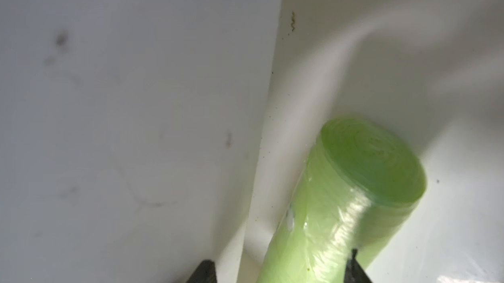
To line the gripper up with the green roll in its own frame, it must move 0.014 m up.
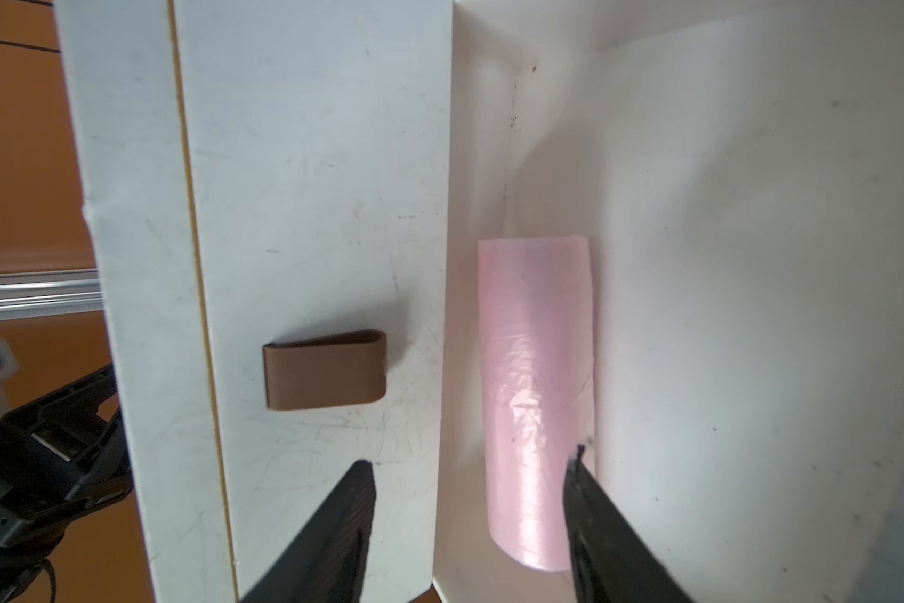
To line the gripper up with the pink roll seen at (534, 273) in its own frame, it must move 0.025 m up.
